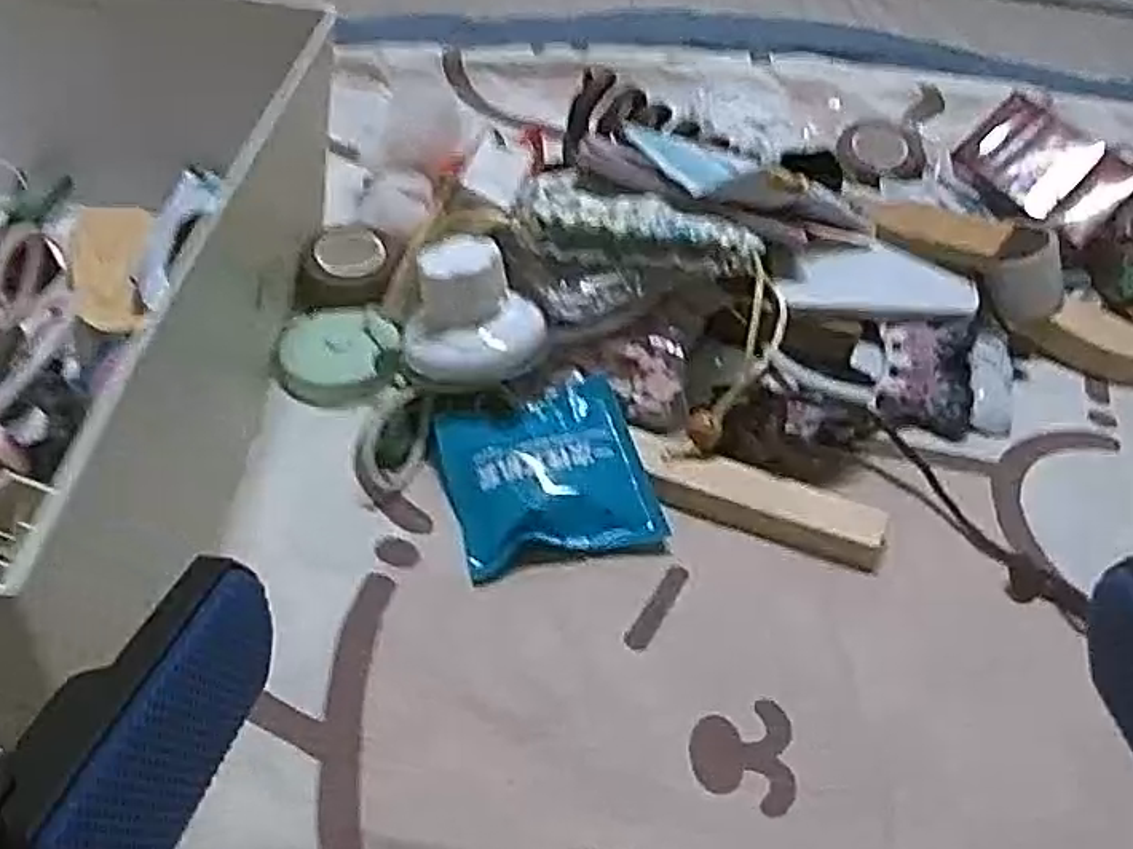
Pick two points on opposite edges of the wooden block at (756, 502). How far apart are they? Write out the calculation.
Actual size ≈ 8.2 cm
Edge pixels: (647, 467), (886, 544)
Size in pixels = sqrt((886 - 647)^2 + (544 - 467)^2) = 251 px
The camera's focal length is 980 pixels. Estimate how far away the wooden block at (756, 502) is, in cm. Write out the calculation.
Depth = focal length * actual size / size in pixels = 980 * 8.2 / 251 = 32.0 cm
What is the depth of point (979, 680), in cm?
26.9
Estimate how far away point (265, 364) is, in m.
0.343
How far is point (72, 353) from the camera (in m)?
0.311
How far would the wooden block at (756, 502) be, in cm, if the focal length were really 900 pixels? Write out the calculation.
Depth = focal length * actual size / size in pixels = 900 * 8.2 / 251 = 29.4 cm
